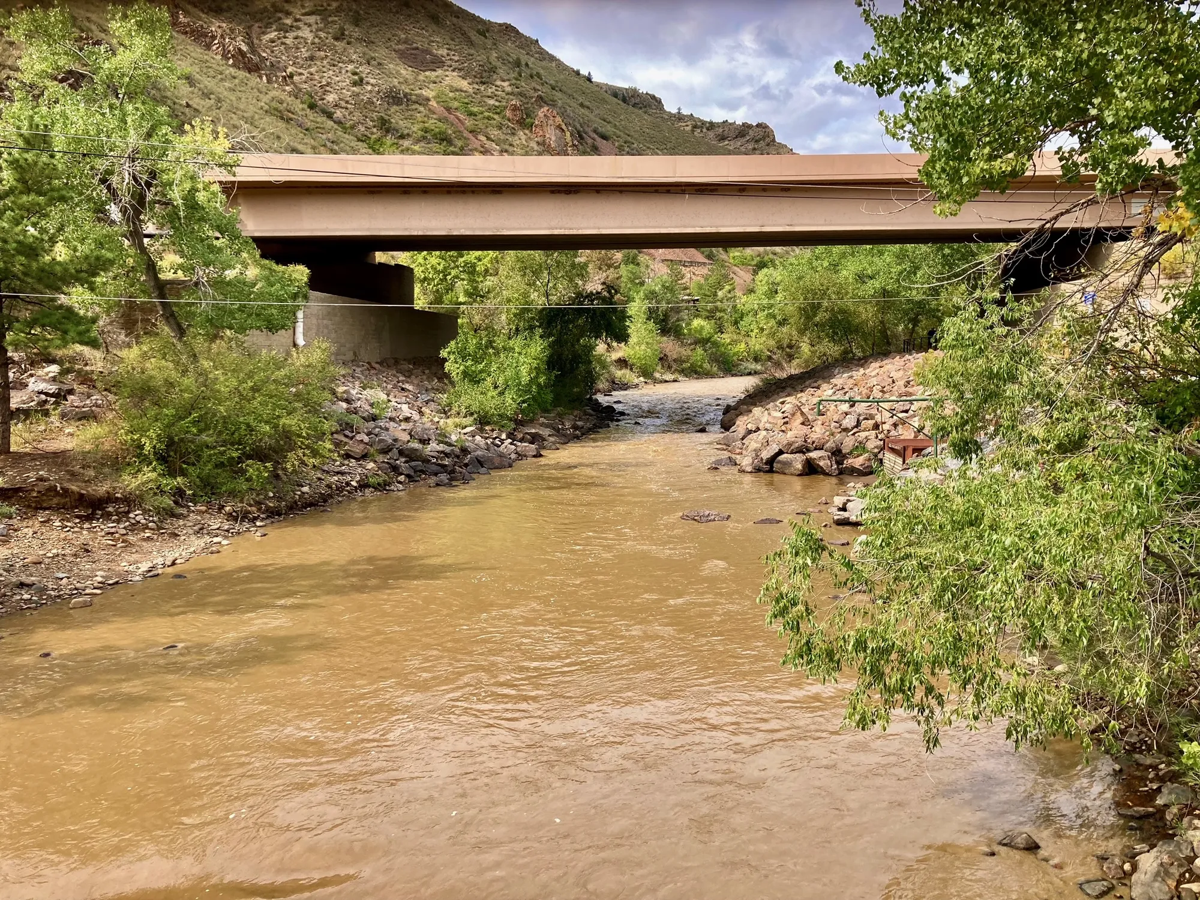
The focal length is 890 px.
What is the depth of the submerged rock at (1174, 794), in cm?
664.5
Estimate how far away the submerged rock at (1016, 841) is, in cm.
653.5
